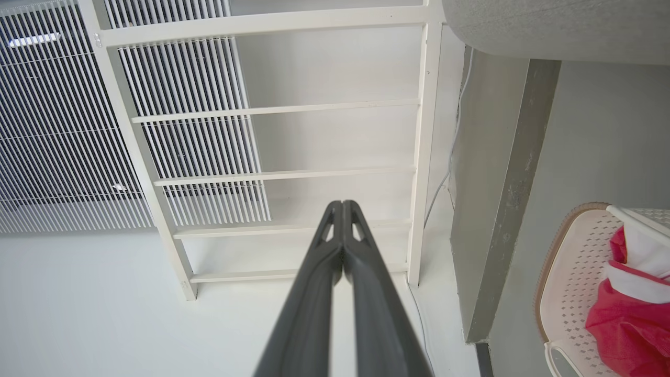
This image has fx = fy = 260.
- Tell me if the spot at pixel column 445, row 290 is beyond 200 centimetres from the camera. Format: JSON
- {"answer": false}
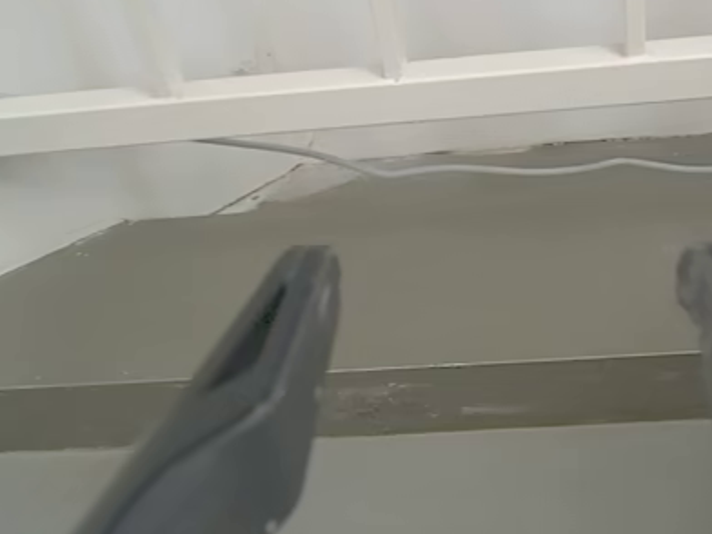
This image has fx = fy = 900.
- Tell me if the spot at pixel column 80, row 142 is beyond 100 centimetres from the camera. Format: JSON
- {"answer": false}
